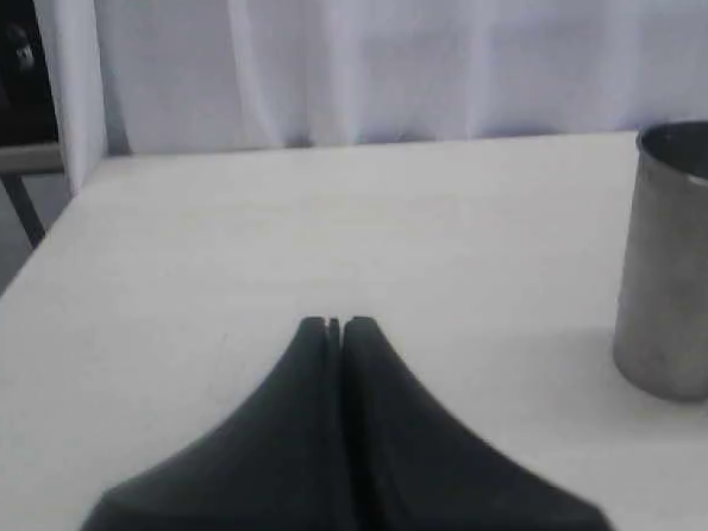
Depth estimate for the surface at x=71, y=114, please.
57.7 centimetres

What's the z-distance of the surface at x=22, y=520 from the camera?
30.4 centimetres

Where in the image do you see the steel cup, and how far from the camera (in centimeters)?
x=676, y=269, 31.1 centimetres

